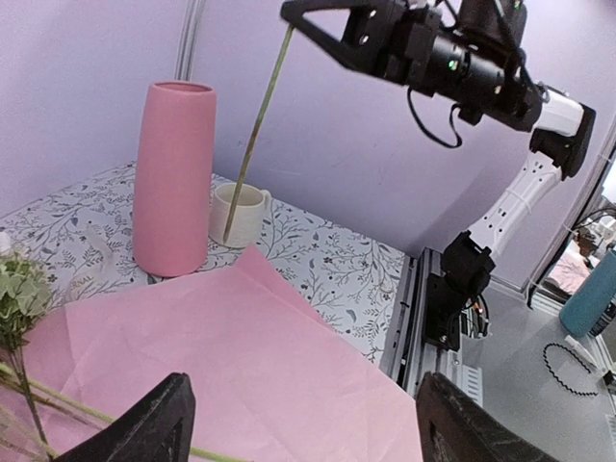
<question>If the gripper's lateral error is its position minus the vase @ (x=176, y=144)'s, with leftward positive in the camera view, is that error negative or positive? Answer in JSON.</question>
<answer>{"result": "negative"}</answer>
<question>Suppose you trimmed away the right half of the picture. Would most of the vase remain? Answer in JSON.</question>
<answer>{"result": "yes"}</answer>
